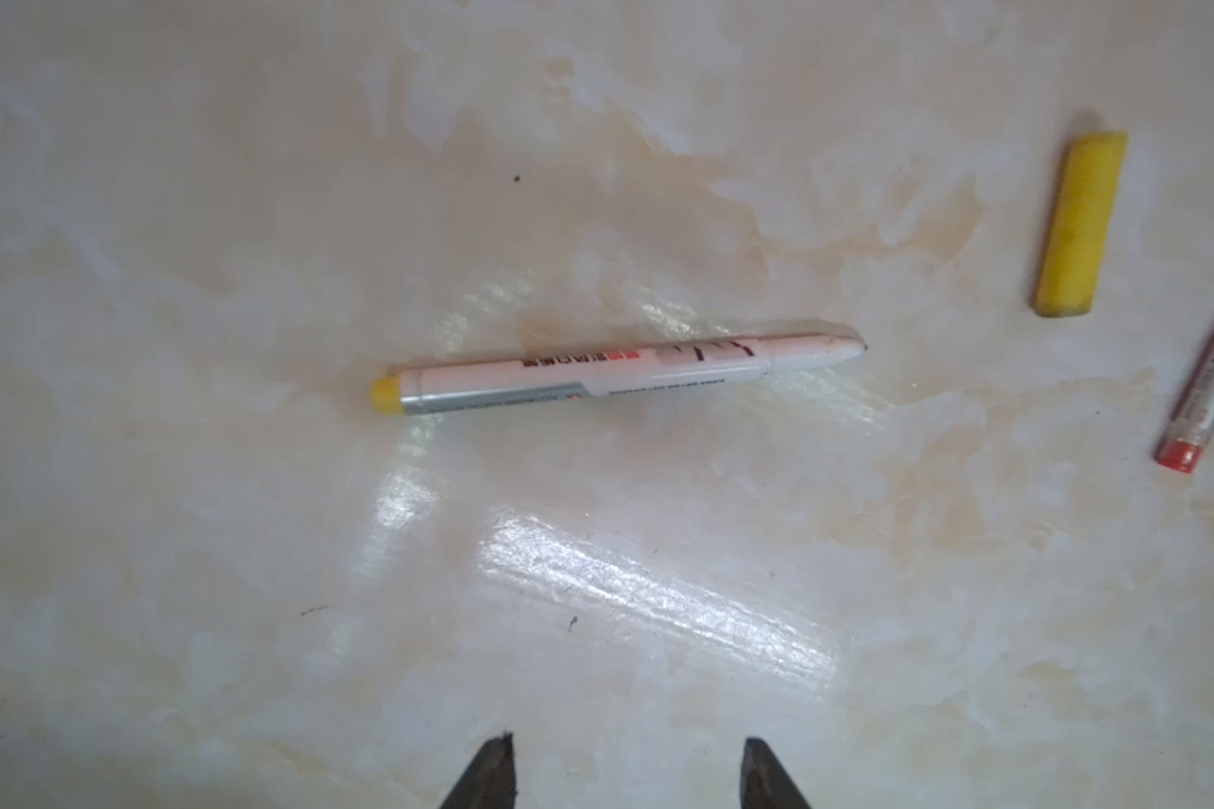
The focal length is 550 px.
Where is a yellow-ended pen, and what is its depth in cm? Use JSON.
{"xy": [617, 372], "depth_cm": 14.3}
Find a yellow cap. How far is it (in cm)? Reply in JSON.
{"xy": [1081, 223], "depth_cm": 14.0}
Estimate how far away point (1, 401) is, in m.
0.141
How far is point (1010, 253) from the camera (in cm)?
14.9
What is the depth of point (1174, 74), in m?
0.141
